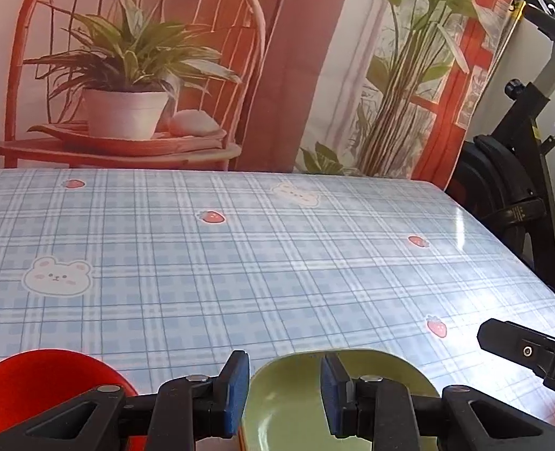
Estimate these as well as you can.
Guess how far the spot at (x=255, y=257) is from the lens. In cm, please. Leave out the unit.
=> 41.9
Roughly how far is the green plate at pixel (x=290, y=413) from the blue plaid table at pixel (x=236, y=278) in the actual scene? In cm, please. Leave out the unit.
=> 15.9
Looking at this photo, what's the depth of the blue plaid table at pixel (x=236, y=278)? In cm, please. Leave out the unit.
=> 38.6
What is the distance between the camera and the exercise bike at pixel (x=532, y=181)? In cm, please. Leave out the unit.
=> 80.3
Work out how far the exercise bike at pixel (x=532, y=181) is from the spot at (x=255, y=257). In cm, please. Leave out the unit.
=> 74.0
Report the depth value at the red bowl at pixel (x=37, y=396). In cm, please. Leave out the unit.
=> 19.9
For this image, determine the depth of the green plate at pixel (x=290, y=413). In cm, please. Leave out the unit.
=> 25.6
What's the distance between the spot at (x=394, y=74) and the red bowl at pixel (x=37, y=396)? In cm, please. Leave out the unit.
=> 76.7
